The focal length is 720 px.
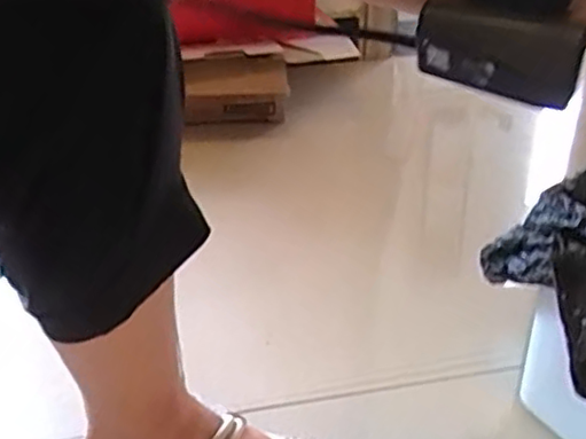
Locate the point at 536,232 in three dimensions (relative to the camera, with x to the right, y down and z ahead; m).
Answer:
(0.199, 0.011, 0.593)

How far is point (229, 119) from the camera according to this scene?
1.313m

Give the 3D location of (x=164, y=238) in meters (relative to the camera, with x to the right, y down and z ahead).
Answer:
(-0.081, 0.013, 0.458)

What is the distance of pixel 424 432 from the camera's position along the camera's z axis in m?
0.695

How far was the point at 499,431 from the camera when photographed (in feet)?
2.255

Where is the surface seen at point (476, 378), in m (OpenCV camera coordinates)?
(0.190, 0.165, 0.738)

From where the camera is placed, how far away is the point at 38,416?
688 mm

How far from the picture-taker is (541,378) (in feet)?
2.207

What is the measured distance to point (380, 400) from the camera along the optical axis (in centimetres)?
72.7

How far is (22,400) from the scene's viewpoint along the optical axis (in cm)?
69.2

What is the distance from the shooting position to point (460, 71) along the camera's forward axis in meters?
0.314

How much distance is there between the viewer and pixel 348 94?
163.8 cm
